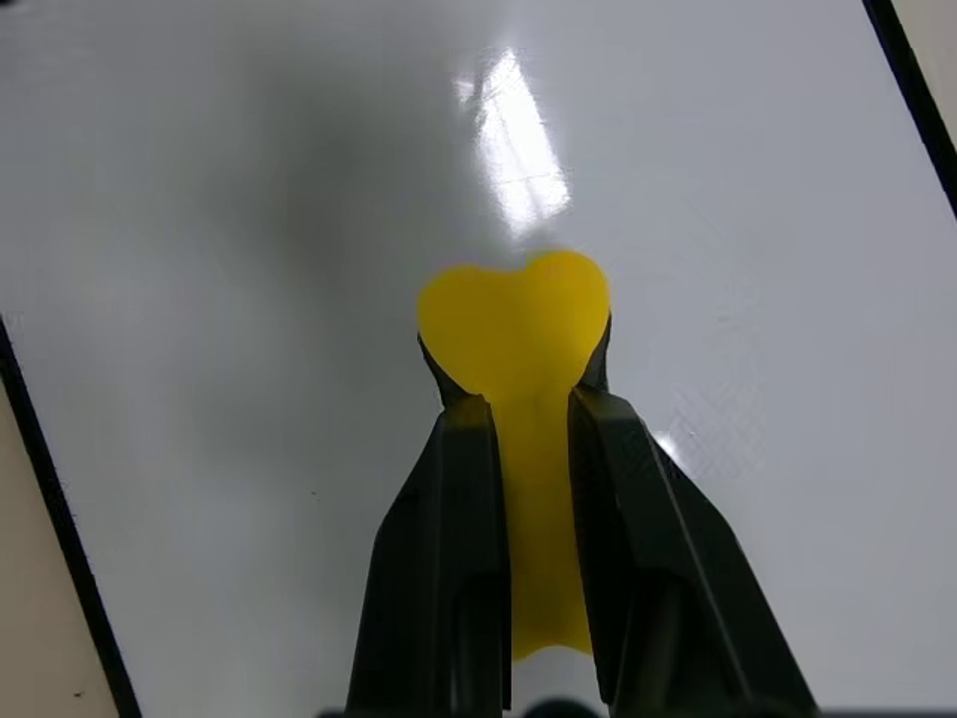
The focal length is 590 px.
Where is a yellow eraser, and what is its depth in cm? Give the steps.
Location: (518, 320)
Edge pixels: (507, 271), (569, 647)
Size in the image = sqrt((569 - 507)**2 + (647 - 271)**2) = 381 px
Actual size ~ 6.3 cm
Depth = focal length * actual size / size in the image = 590 * 6.3 / 381 = 9.8 cm
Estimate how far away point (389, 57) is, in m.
0.117
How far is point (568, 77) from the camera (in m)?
0.118
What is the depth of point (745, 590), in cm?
6.1
